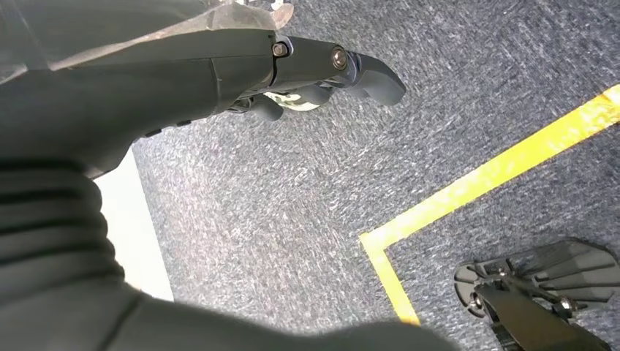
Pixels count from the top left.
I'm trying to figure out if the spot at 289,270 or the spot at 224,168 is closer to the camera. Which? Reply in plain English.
Of the spot at 224,168 and the spot at 289,270, the one nearer the lens is the spot at 289,270.
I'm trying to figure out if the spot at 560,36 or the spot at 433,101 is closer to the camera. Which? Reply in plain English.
Of the spot at 433,101 and the spot at 560,36, the one nearer the lens is the spot at 560,36.
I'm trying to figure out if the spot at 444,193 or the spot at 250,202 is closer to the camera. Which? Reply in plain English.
Of the spot at 250,202 and the spot at 444,193, the one nearer the lens is the spot at 444,193.
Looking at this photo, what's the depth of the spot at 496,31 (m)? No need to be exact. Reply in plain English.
The spot at 496,31 appears at a camera distance of 0.50 m.
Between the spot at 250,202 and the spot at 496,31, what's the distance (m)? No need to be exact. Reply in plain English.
The direct distance between the spot at 250,202 and the spot at 496,31 works out to 0.69 m.
